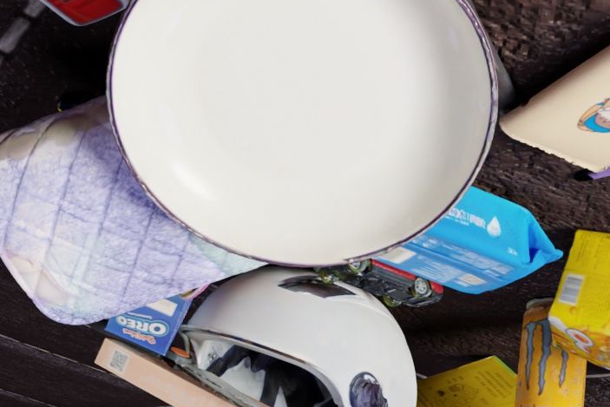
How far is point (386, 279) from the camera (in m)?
0.666
